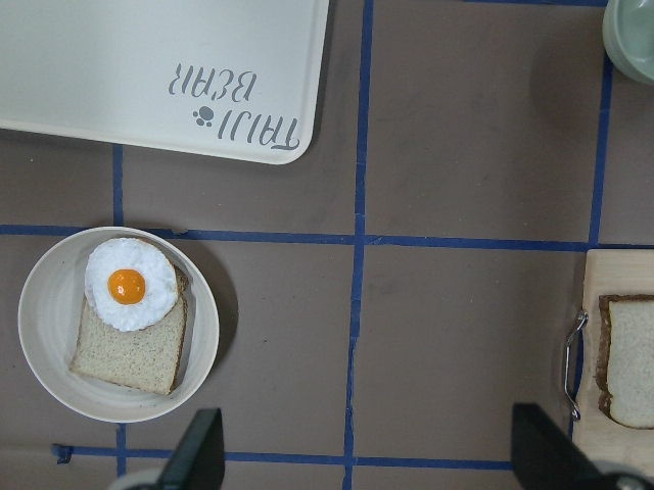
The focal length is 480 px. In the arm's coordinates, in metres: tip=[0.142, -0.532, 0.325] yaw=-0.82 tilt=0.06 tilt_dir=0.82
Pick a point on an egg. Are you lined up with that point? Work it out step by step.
Egg: pixel (130, 280)
Where the gripper would land: (343, 285)
Gap right in the picture ≈ -0.206 m
Gap up in the picture ≈ 0.013 m
Picture right, in the arm's axes = (cos(yaw), sin(yaw)) = (cos(-0.82), sin(-0.82)) = (0.682, -0.731)
Picture up, in the arm's axes = (-sin(yaw), cos(yaw)) = (0.731, 0.682)
Move = gap right × picture right + gap up × picture up = -0.206 × (0.682, -0.731) + 0.013 × (0.731, 0.682) = (-0.131, 0.159) m
Target = tip + move = (0.142, -0.532) + (-0.131, 0.159) = (0.011, -0.373) m
Length of the move = √((-0.131)² + 0.159²) = 0.206 m
Lined up (within 0.02 m)? 0.206 ≥ 0.02, so no
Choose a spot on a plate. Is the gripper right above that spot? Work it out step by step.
Plate: pixel (53, 290)
Where the gripper would land: (343, 285)
Gap right in the picture ≈ -0.293 m
Gap up in the picture ≈ 0.003 m
Picture right, in the arm's axes = (cos(yaw), sin(yaw)) = (cos(-0.82), sin(-0.82)) = (0.682, -0.731)
Picture up, in the arm's axes = (-sin(yaw), cos(yaw)) = (0.731, 0.682)
Move = gap right × picture right + gap up × picture up = -0.293 × (0.682, -0.731) + 0.003 × (0.731, 0.682) = (-0.198, 0.216) m
Target = tip + move = (0.142, -0.532) + (-0.198, 0.216) = (-0.056, -0.316) m
Length of the move = √((-0.198)² + 0.216²) = 0.293 m
Lined up (within 0.02 m)? 0.293 ≥ 0.02, so no
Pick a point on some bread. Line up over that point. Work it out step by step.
Bread: pixel (625, 361)
Where the gripper would land: (343, 285)
Gap right in the picture ≈ 0.275 m
Gap up in the picture ≈ -0.080 m
Picture right, in the arm's axes = (cos(yaw), sin(yaw)) = (cos(-0.82), sin(-0.82)) = (0.682, -0.731)
Picture up, in the arm's axes = (-sin(yaw), cos(yaw)) = (0.731, 0.682)
Move = gap right × picture right + gap up × picture up = 0.275 × (0.682, -0.731) + (-0.080) × (0.731, 0.682) = (0.129, -0.256) m
Target = tip + move = (0.142, -0.532) + (0.129, -0.256) = (0.271, -0.788) m
Length of the move = √(0.129² + (-0.256)²) = 0.287 m
Lined up before moving (within 0.02 m)? 0.287 ≥ 0.02, so no
